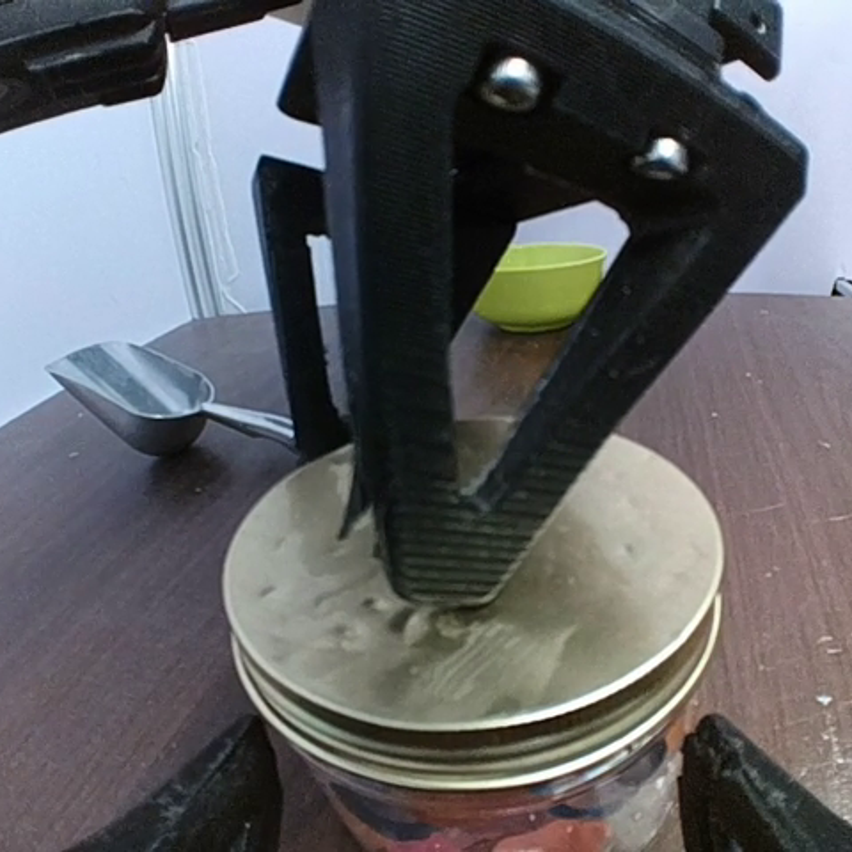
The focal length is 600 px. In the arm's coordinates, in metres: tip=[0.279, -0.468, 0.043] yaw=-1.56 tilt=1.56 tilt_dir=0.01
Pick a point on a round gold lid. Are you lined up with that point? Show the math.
Round gold lid: at (613, 586)
Going straight down, the gripper lands at: (479, 753)
Offset right in the image ≈ 0.022 m
Offset up in the image ≈ -0.002 m
Image right, in the arm's axes = (cos(yaw), sin(yaw)) = (cos(-1.56), sin(-1.56)) = (0.011, -1.000)
Image up, in the arm's axes = (-sin(yaw), cos(yaw)) = (1.000, 0.011)
Move = offset right · image right + offset up · image up = 0.022 · (0.011, -1.000) + (-0.002) · (1.000, 0.011) = (-0.002, -0.022) m
Goal = tip + move = (0.279, -0.468) + (-0.002, -0.022) = (0.277, -0.490) m
Distance to move = √((-0.002)² + (-0.022)²) = 0.022 m
Lined up (within 0.02 m)? 0.022 ≥ 0.02, so no
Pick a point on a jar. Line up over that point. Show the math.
Jar: at (519, 723)
Going straight down, the gripper lands at: (479, 753)
Offset right in the image ≈ 0.009 m
Offset up in the image ≈ -0.022 m, ignoring height (the point only appears above the landing spot because of the viewpoint)
Image right, in the arm's axes = (cos(yaw), sin(yaw)) = (cos(-1.56), sin(-1.56)) = (0.011, -1.000)
Image up, in the arm's axes = (-sin(yaw), cos(yaw)) = (1.000, 0.011)
Move = offset right · image right + offset up · image up = 0.009 · (0.011, -1.000) + (-0.022) · (1.000, 0.011) = (-0.022, -0.009) m
Goal = tip + move = (0.279, -0.468) + (-0.022, -0.009) = (0.257, -0.477) m
Distance to move = √((-0.022)² + (-0.009)²) = 0.024 m
Lined up before moving (within 0.02 m)? 0.024 ≥ 0.02, so no
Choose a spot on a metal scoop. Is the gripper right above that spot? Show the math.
Metal scoop: at (164, 421)
Going straight down, the gripper lands at: (479, 753)
Offset right in the image ≈ -0.158 m
Offset up in the image ≈ 0.190 m
Image right, in the arm's axes = (cos(yaw), sin(yaw)) = (cos(-1.56), sin(-1.56)) = (0.011, -1.000)
Image up, in the arm's axes = (-sin(yaw), cos(yaw)) = (1.000, 0.011)
Move = offset right · image right + offset up · image up = -0.158 · (0.011, -1.000) + 0.190 · (1.000, 0.011) = (0.188, 0.160) m
Goal = tip + move = (0.279, -0.468) + (0.188, 0.160) = (0.467, -0.308) m
Distance to move = √(0.188² + 0.160²) = 0.247 m
Lined up (within 0.02 m)? 0.247 ≥ 0.02, so no
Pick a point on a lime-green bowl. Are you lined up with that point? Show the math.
Lime-green bowl: at (542, 284)
Going straight down, the gripper lands at: (479, 753)
Offset right in the image ≈ 0.046 m
Offset up in the image ≈ 0.339 m
Image right, in the arm's axes = (cos(yaw), sin(yaw)) = (cos(-1.56), sin(-1.56)) = (0.011, -1.000)
Image up, in the arm's axes = (-sin(yaw), cos(yaw)) = (1.000, 0.011)
Move = offset right · image right + offset up · image up = 0.046 · (0.011, -1.000) + 0.339 · (1.000, 0.011) = (0.340, -0.042) m
Goal = tip + move = (0.279, -0.468) + (0.340, -0.042) = (0.619, -0.510) m
Distance to move = √(0.340² + (-0.042)²) = 0.343 m
Lined up (within 0.02 m)? 0.343 ≥ 0.02, so no
